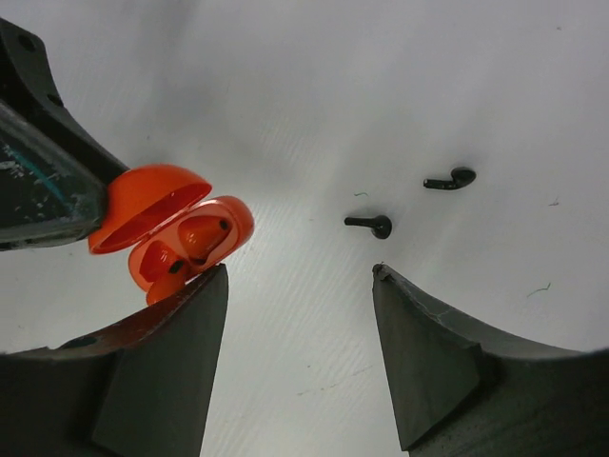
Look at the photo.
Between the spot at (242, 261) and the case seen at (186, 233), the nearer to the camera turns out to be the case seen at (186, 233).
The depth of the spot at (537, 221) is twenty-four centimetres.
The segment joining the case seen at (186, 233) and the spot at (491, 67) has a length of twenty-two centimetres.
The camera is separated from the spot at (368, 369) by twenty-eight centimetres.
